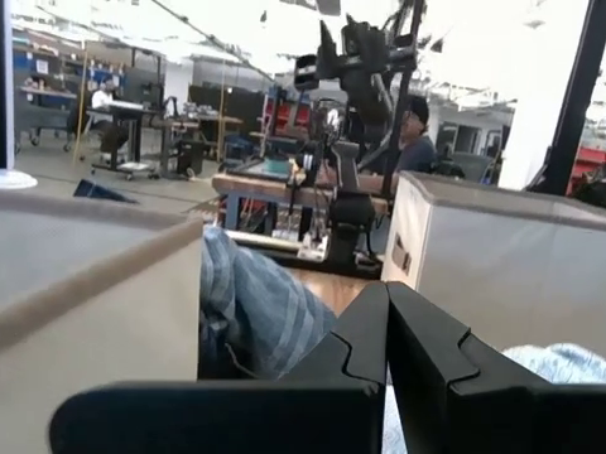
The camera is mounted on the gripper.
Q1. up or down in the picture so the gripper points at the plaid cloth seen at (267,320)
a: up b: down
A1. b

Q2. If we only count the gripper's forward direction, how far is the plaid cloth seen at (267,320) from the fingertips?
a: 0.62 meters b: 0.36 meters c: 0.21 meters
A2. c

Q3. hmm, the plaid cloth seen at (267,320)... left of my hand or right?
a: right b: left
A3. b

